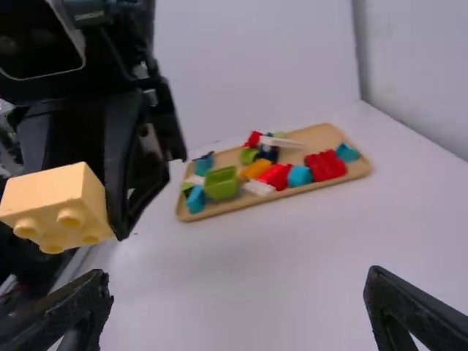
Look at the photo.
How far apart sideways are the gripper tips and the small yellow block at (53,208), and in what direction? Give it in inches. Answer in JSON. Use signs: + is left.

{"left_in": 2.6}

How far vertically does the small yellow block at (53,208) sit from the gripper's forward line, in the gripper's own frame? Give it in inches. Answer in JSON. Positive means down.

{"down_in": -0.8}

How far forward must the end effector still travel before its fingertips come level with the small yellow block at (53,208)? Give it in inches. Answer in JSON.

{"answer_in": 0.6}

